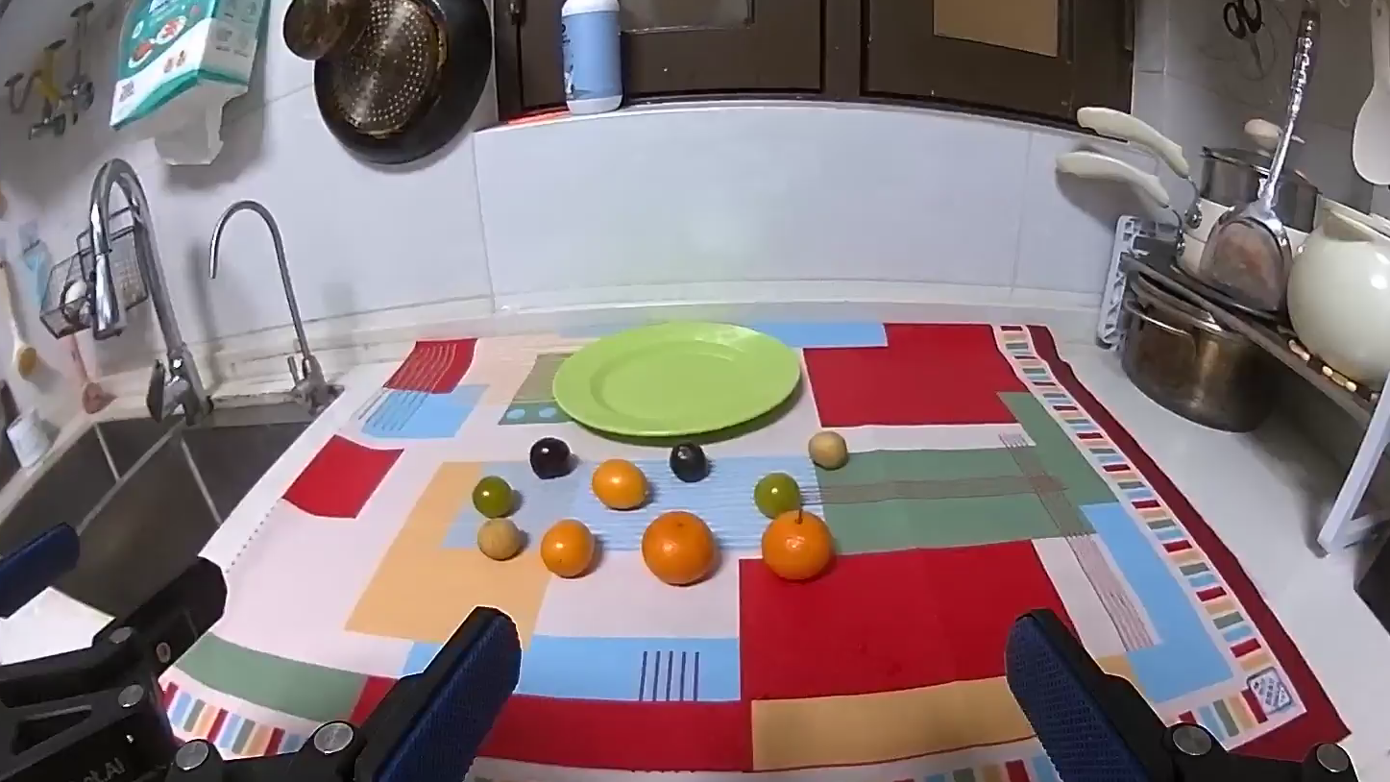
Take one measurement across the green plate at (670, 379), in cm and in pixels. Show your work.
True size ≈ 21.6 cm
Opposite edges: (553, 391), (800, 367)
Apparent size = sqrt((800 - 553)^2 + (391 - 367)^2) = 248 px
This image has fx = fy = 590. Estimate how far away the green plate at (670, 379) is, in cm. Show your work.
Depth = focal length * true size / apparent size = 590 * 21.6 / 248 = 51.4 cm
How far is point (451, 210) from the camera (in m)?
0.538
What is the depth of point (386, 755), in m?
0.059
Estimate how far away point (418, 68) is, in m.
0.415
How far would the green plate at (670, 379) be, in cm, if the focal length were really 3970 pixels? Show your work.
Depth = focal length * true size / apparent size = 3970 * 21.6 / 248 = 345.8 cm
